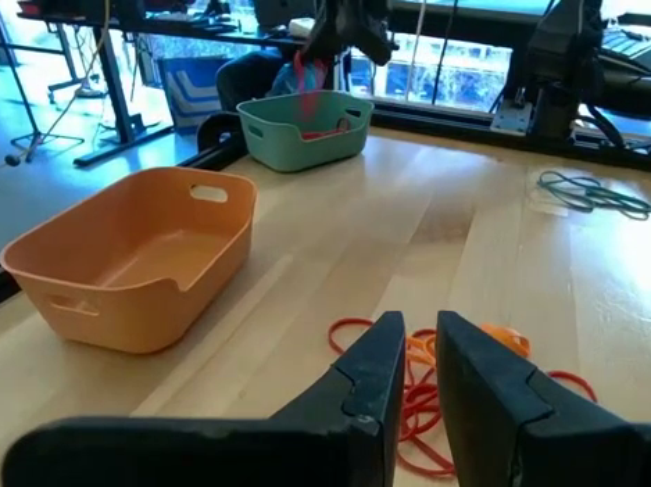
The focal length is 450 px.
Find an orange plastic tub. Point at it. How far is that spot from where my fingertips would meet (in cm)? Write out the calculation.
Where the fingertips would meet: at (416, 332), depth: about 11.0 cm
Orange plastic tub: at (122, 265), depth: about 33.6 cm
Forward = object depth - fingertip depth = 33.6 - 11.0 = 22.6 cm
Right of the fingertips: about -19.9 cm
Down from the fingertips: about -1.0 cm
Total distance = sqrt(forward^2 + right^2 + down^2) = sqrt(22.6^2 + (-19.9)^2 + (-1.0)^2) = 30.1 cm
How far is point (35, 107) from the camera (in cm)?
299.9
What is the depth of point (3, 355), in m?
0.26
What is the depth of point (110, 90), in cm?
246.4
